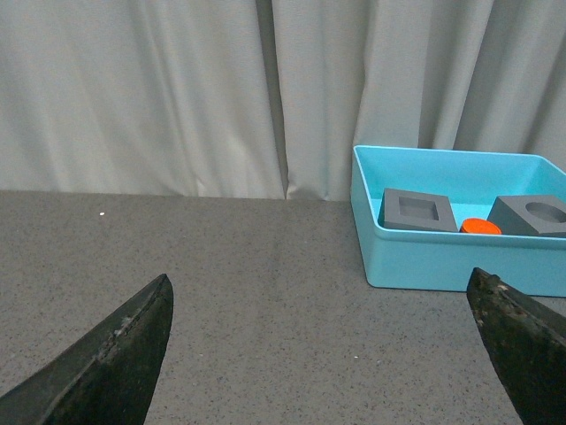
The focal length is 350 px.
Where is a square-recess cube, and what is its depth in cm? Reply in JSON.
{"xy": [405, 210], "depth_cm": 48.6}
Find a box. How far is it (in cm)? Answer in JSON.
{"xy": [401, 258], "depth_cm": 43.0}
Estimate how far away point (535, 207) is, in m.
0.497
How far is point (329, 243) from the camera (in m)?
0.547
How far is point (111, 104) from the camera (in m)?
0.557
